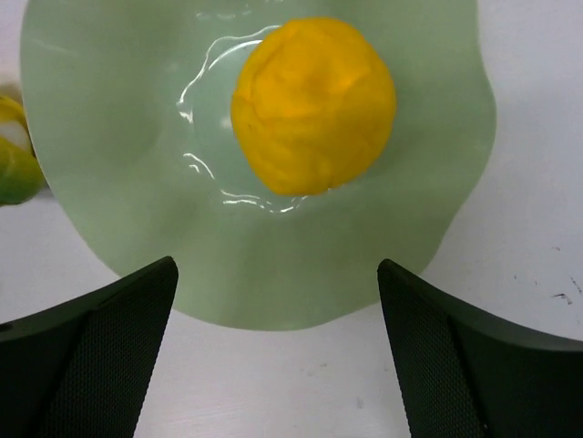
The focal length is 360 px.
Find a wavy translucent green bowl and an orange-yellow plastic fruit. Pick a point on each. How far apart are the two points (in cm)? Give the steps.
Wavy translucent green bowl: at (119, 119), depth ≈ 19.8 cm
Orange-yellow plastic fruit: at (314, 104), depth ≈ 15.3 cm
Difference in the image plane ≈ 10.6 cm
Depth difference = 19.8 − 15.3 = 4.5 cm
Distance = √(difference in the image plane² + depth difference²) = √(10.6² + 4.5²) = 11.5 cm
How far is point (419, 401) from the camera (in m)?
0.10
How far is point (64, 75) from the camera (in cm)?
17.2
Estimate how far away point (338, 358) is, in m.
0.29
